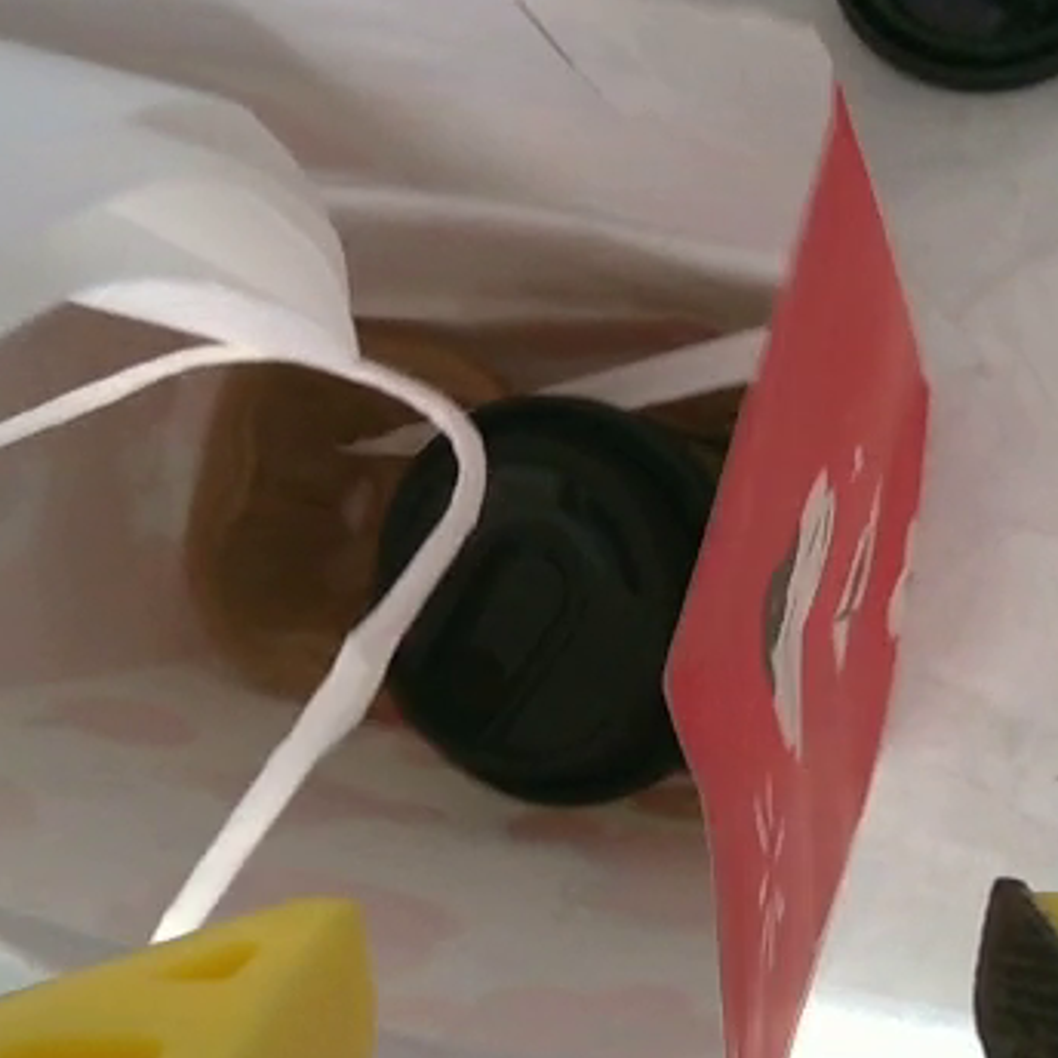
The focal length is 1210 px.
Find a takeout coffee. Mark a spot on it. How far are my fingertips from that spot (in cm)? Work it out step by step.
Where the fingertips would meet: pixel (678, 958), depth ≈ 9.3 cm
Takeout coffee: pixel (555, 601), depth ≈ 24.9 cm
Ahead = object depth - fingertip depth = 24.9 - 9.3 = 15.6 cm
Right of the fingertips ≈ -2.3 cm
Down from the fingertips ≈ -1.5 cm
Total distance = sqrt(ahead^2 + right^2 + down^2) = sqrt(15.6^2 + (-2.3)^2 + (-1.5)^2) = 15.8 cm
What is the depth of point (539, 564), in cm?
25.0
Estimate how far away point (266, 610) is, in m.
0.369
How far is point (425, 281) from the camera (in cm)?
31.7
